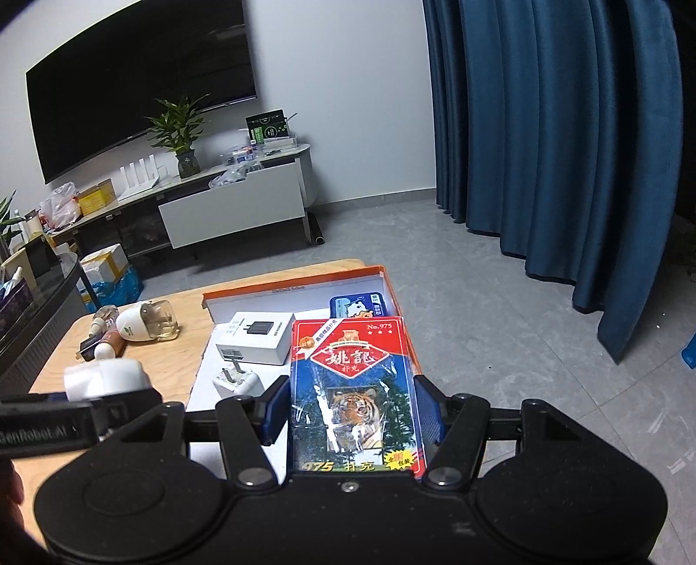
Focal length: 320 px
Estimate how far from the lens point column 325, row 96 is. 139.3 centimeters
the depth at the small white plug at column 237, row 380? 25.5 centimeters
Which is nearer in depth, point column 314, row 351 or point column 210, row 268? point column 314, row 351
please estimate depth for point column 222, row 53 111.7 centimeters
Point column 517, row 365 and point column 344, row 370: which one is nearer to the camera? point column 344, row 370
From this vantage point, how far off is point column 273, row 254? 145.2 centimeters
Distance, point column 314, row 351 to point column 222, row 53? 167.7 centimeters
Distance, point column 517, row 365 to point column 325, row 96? 147.8 centimeters
